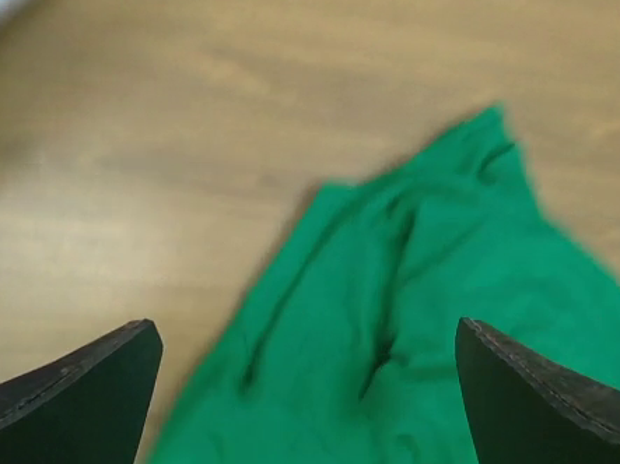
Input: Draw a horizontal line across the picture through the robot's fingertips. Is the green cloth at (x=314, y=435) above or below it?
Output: below
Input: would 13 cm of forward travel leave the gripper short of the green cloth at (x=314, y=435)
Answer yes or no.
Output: no
